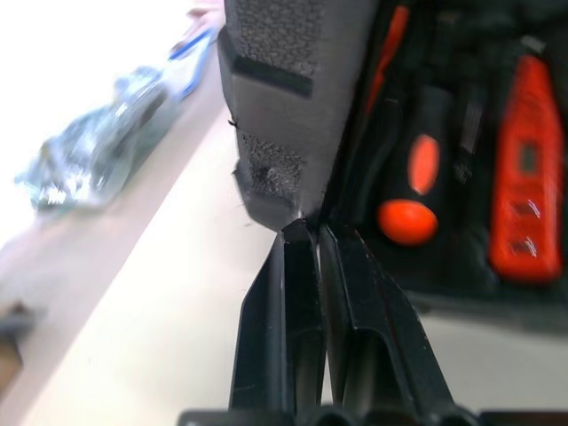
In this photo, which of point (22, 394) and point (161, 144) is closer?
point (22, 394)

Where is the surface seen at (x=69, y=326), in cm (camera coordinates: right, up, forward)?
(-11.3, -5.9, 18.3)

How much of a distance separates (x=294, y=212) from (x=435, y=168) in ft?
0.182

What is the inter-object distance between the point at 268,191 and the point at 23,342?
0.570 ft

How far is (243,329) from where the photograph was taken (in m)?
0.063

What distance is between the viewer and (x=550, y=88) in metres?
0.129

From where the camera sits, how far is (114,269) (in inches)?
7.70

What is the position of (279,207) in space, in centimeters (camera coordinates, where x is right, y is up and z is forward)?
(-0.2, 0.2, 11.0)

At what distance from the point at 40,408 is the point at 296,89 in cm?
18.7

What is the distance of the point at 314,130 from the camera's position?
76 millimetres

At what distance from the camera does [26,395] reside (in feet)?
0.555

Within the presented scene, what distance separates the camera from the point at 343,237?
7.8cm

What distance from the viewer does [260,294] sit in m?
0.069

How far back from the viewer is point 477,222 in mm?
118

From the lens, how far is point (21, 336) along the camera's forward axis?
18.6cm

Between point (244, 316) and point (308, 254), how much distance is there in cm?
1.9

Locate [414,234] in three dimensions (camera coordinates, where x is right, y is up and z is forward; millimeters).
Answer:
(44, -7, 119)

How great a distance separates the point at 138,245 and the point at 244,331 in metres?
0.154

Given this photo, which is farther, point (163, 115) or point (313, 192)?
point (163, 115)

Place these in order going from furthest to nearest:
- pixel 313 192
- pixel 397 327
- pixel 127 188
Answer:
pixel 127 188
pixel 313 192
pixel 397 327

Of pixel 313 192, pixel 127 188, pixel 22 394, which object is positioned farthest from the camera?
pixel 127 188

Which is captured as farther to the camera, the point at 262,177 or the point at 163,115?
the point at 163,115
